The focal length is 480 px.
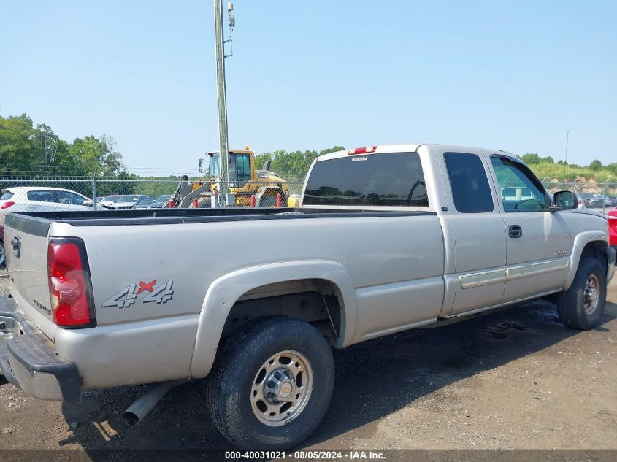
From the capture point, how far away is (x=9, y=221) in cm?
336

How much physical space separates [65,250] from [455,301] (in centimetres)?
297

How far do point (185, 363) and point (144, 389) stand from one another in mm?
1803

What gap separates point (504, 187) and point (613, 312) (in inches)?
127

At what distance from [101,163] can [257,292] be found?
59.3 meters

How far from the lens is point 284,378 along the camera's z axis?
3.01 meters

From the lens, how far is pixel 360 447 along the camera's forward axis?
10.2 ft

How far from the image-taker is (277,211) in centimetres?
533

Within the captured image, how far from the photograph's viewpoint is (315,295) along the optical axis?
11.6 ft

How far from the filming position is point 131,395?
3.98 meters

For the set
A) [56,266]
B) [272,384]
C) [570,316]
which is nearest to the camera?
[56,266]

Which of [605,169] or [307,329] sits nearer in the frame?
[307,329]

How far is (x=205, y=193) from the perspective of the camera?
15055 millimetres

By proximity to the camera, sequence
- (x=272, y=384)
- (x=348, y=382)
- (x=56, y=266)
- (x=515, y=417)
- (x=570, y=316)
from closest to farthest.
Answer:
(x=56, y=266), (x=272, y=384), (x=515, y=417), (x=348, y=382), (x=570, y=316)

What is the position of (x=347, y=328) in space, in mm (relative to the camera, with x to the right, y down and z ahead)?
(275, 678, 3328)

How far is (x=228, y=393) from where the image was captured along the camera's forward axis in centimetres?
277

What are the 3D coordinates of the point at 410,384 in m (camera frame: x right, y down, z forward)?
(0.88, 1.32, 4.10)

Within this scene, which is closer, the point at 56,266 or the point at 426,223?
the point at 56,266

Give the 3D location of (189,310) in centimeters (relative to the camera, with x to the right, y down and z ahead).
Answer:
(-65, 43, 259)

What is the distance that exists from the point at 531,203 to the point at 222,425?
12.4ft

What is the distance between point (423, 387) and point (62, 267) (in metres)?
2.99

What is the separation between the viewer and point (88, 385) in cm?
241

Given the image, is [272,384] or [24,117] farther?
[24,117]
